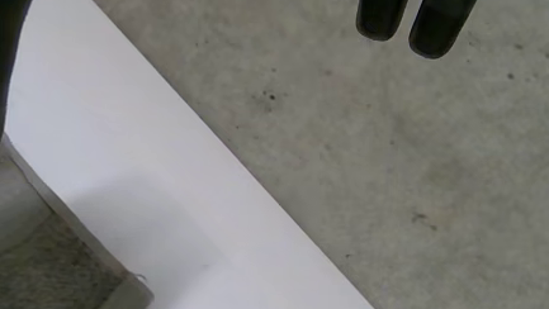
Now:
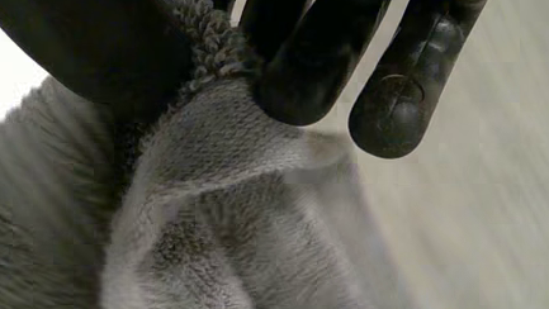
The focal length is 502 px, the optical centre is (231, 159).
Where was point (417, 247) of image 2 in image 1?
[386, 122]
